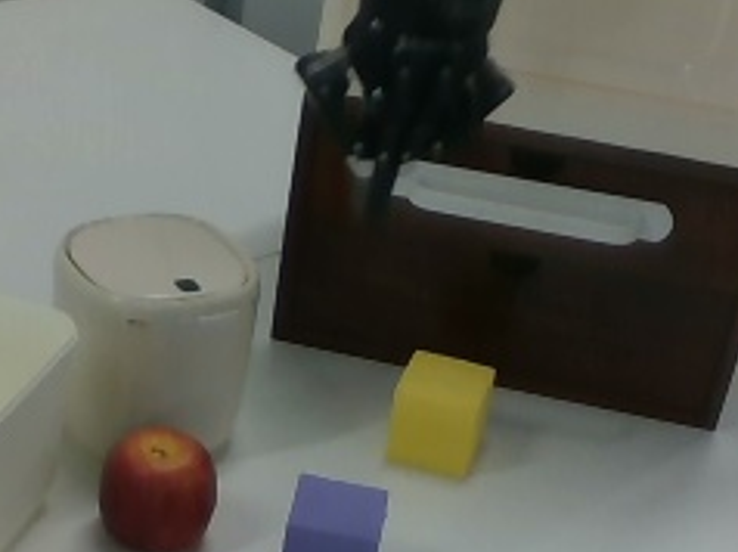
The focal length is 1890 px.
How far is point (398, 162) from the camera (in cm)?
106.4
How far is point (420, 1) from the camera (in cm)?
96.9
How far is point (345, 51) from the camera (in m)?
1.009
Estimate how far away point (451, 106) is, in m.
1.069
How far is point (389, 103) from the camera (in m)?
1.024
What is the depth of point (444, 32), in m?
0.978
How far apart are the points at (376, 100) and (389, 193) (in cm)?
6.5
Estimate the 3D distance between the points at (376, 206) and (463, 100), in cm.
7.7
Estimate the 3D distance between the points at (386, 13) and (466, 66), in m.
0.070
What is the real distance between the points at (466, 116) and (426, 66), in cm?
4.6
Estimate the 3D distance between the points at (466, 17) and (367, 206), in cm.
13.9
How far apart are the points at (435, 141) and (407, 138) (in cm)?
1.8
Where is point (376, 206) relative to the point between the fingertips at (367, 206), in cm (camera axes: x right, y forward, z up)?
0.4, -1.0, -0.1
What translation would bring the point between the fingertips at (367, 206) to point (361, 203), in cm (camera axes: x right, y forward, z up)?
-0.5, -1.2, 0.0
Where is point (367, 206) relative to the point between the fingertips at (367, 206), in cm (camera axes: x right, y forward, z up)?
-0.1, -1.4, -0.2
